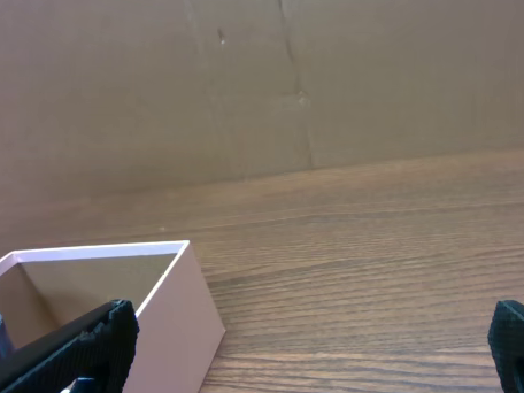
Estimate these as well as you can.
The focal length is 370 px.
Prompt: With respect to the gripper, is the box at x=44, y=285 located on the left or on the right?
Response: Left, I think.

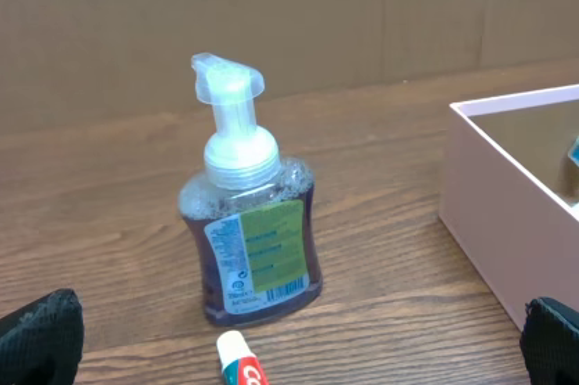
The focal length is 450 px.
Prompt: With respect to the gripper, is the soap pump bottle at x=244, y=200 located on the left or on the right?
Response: Left, I think.

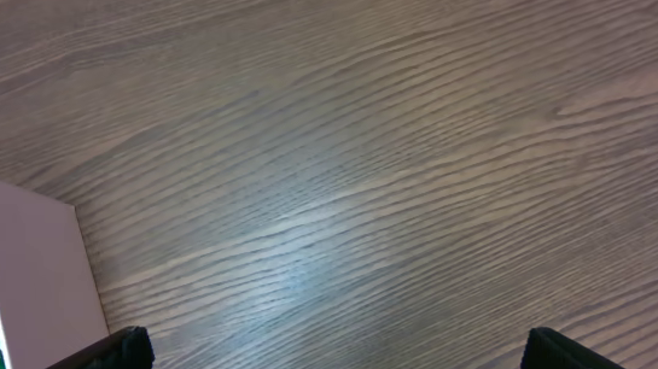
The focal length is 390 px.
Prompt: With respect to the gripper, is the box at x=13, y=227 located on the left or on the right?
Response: Left, I think.

